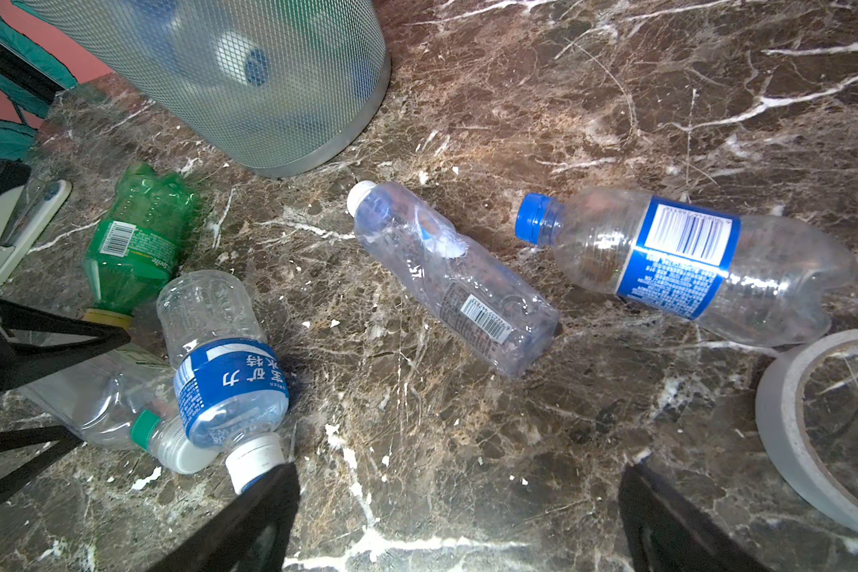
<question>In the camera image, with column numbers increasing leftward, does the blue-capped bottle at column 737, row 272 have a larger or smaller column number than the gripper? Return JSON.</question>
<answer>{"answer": "smaller"}</answer>
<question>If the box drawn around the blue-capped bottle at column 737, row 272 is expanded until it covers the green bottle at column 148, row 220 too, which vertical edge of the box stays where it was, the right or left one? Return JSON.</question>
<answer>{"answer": "right"}</answer>
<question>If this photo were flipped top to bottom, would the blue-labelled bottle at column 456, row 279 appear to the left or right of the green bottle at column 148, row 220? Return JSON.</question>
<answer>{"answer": "right"}</answer>
